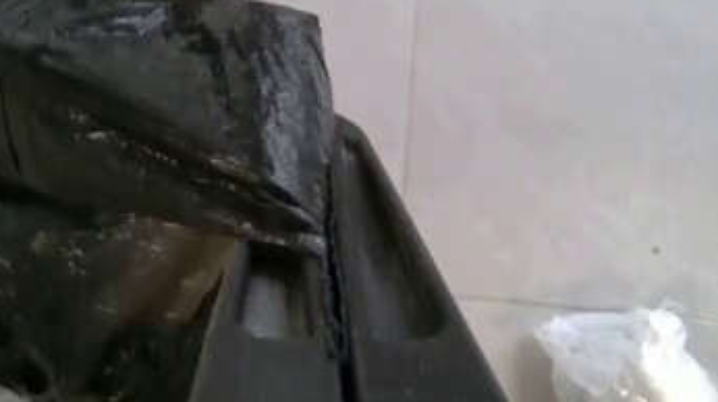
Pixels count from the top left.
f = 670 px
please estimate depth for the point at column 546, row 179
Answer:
Around 19.7 inches.
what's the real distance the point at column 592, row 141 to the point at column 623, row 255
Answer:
Around 3.2 inches.
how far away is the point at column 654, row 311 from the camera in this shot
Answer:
Around 17.7 inches.
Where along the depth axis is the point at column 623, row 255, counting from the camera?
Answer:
Around 19.6 inches.
